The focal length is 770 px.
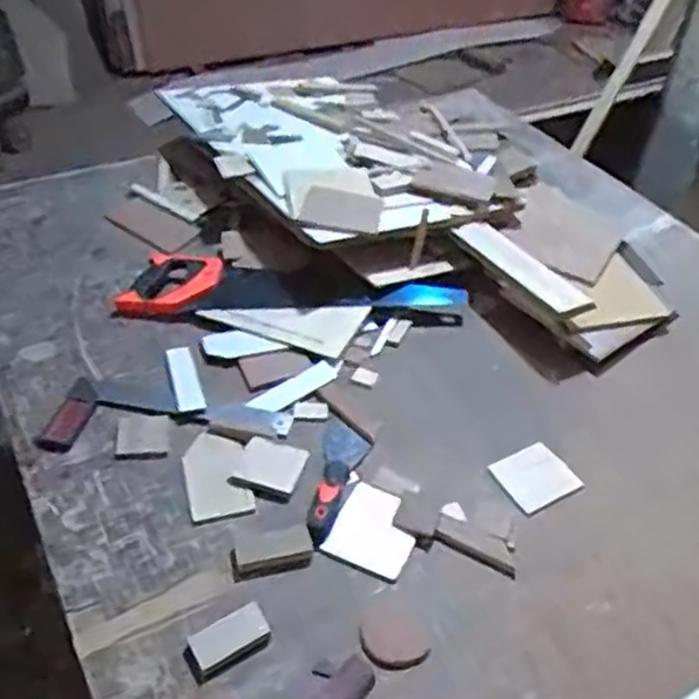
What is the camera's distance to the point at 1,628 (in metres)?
1.67

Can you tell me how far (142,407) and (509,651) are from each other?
546mm

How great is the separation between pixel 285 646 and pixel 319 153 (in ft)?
2.57

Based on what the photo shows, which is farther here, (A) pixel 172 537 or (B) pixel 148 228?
(B) pixel 148 228

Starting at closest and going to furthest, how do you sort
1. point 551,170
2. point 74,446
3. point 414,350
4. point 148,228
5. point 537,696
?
point 537,696 → point 74,446 → point 414,350 → point 148,228 → point 551,170

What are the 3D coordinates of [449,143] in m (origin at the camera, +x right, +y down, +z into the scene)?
(0.191, -0.391, 1.466)

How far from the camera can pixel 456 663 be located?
0.78m

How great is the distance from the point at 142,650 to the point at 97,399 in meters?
0.36

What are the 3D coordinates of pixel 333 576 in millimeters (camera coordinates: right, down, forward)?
(-18, 251, 847)

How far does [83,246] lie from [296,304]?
0.40 meters

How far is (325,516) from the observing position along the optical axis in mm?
895

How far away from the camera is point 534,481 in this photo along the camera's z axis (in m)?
0.96

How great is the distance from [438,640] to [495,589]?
0.312ft

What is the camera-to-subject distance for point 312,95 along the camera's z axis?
1512 millimetres

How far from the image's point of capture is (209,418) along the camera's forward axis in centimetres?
100.0

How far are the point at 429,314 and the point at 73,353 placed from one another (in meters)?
0.53

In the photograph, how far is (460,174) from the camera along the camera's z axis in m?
1.30

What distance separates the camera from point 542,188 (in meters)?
1.41

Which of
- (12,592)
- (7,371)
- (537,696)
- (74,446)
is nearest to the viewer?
(537,696)

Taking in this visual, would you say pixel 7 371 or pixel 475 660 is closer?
pixel 475 660

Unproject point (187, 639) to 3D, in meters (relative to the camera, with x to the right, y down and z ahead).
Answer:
(-0.166, 0.296, 0.780)

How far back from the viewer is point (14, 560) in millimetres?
1768

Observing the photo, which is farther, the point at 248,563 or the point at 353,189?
the point at 353,189
